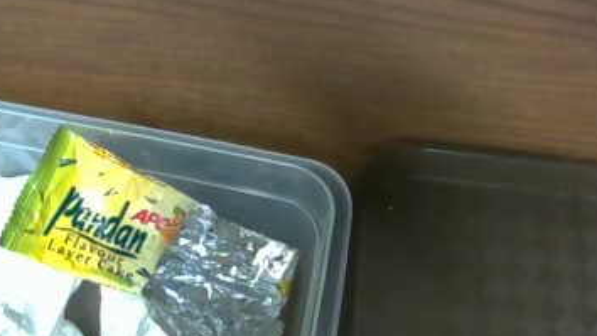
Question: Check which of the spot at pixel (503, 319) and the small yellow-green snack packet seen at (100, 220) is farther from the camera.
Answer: The spot at pixel (503, 319).

